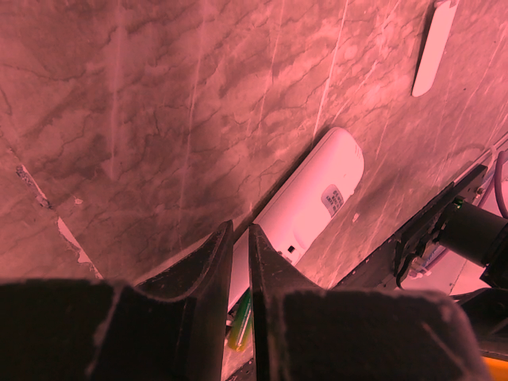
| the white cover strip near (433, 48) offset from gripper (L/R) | right by 4.8in |
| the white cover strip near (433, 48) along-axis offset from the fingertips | 4.7in |
